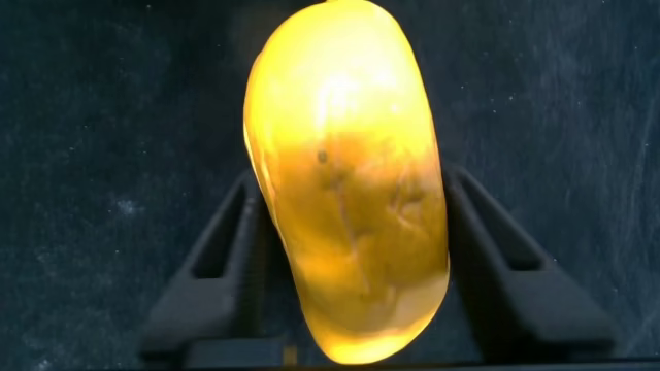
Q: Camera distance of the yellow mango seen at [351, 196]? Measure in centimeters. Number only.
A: 7.6
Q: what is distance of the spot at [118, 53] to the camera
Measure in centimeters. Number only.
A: 10.4
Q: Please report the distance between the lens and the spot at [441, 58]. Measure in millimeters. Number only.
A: 156
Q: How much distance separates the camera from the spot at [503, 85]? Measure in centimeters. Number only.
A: 17.3
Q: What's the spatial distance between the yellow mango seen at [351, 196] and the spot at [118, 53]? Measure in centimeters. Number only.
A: 8.8
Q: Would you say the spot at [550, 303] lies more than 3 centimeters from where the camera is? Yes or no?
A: yes
